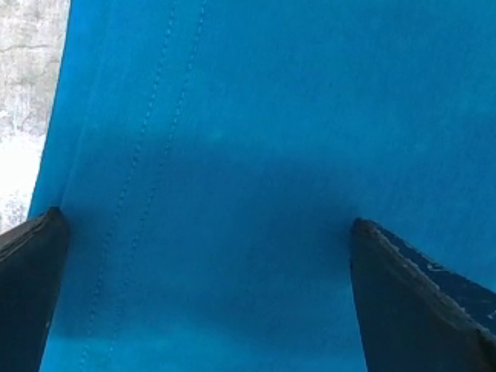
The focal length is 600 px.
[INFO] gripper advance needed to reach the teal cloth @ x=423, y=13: 1.3 in.
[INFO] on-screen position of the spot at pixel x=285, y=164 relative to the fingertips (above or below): Above.
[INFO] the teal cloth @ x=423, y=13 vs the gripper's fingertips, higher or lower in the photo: Higher.
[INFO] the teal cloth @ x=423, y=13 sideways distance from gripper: 2.0 in to the right.
